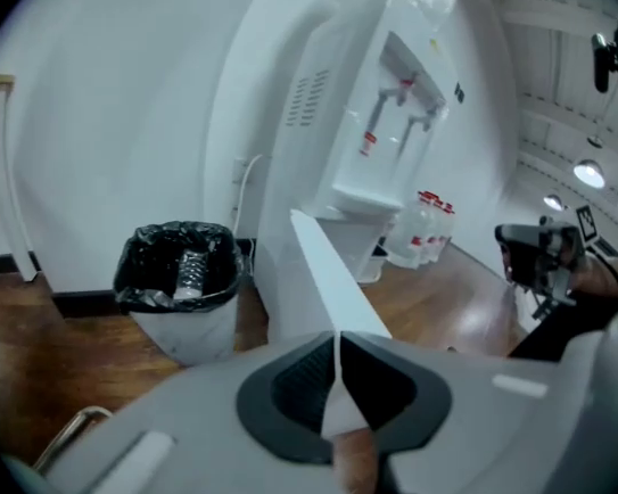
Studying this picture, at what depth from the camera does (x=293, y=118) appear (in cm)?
33.6

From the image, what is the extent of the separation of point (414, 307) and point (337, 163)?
82.1 cm

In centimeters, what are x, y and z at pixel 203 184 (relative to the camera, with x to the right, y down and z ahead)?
(-36.3, -20.9, 52.4)

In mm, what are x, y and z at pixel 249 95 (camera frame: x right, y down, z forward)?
(-199, -481, 430)

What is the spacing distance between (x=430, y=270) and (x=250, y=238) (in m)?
1.29

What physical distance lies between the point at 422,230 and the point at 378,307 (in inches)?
23.80

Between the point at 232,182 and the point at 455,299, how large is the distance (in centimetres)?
143.2

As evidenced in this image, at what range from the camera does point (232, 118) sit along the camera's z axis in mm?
456

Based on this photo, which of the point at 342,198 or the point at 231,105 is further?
the point at 231,105

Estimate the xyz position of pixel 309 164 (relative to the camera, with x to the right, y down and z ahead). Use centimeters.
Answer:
(-0.2, -14.3, 28.0)

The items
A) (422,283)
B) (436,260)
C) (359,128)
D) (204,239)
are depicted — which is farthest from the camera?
(436,260)

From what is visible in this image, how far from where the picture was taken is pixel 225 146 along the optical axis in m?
0.50

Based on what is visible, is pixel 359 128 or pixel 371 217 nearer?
pixel 359 128

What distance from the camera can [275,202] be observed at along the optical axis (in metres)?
0.41

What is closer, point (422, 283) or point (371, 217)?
point (371, 217)

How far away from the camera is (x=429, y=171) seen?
1.03m

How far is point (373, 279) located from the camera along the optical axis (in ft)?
2.52

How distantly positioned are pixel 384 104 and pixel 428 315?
2.960 feet

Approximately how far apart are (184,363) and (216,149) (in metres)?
0.62

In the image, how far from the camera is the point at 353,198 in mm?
282

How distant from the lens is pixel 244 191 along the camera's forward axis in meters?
0.61

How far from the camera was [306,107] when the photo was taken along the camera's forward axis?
28.6cm

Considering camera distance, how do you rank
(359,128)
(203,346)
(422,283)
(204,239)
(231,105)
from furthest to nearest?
(422,283) → (231,105) → (204,239) → (203,346) → (359,128)
